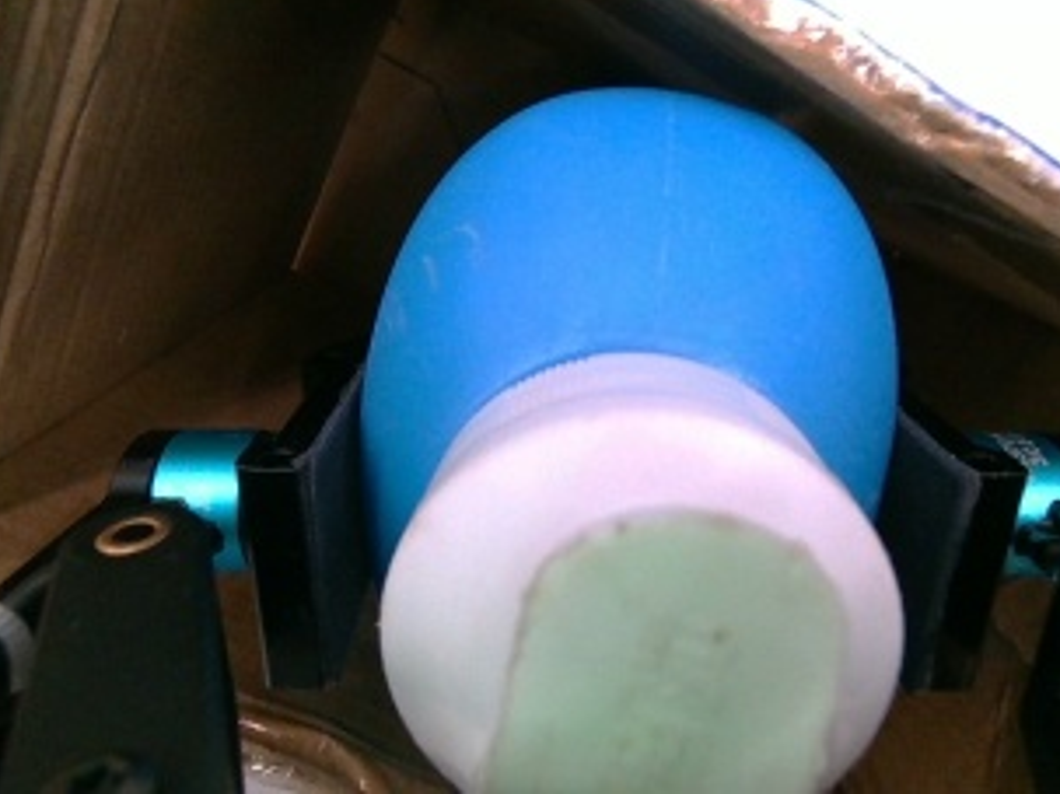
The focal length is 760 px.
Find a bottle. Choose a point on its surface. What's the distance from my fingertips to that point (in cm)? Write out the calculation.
Where the fingertips would meet: pixel (597, 417), depth: about 11.2 cm
Bottle: pixel (645, 610), depth: about 5.2 cm
Ahead = object depth - fingertip depth = 5.2 - 11.2 = -6.0 cm
Right of the fingertips: about -0.2 cm
Down from the fingertips: about 1.0 cm
Total distance = sqrt(ahead^2 + right^2 + down^2) = sqrt((-6.0)^2 + (-0.2)^2 + 1.0^2) = 6.1 cm
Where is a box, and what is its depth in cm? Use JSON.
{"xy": [176, 131], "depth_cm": 11.3}
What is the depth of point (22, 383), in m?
0.100
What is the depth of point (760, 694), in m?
0.053
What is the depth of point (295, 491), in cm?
7.6
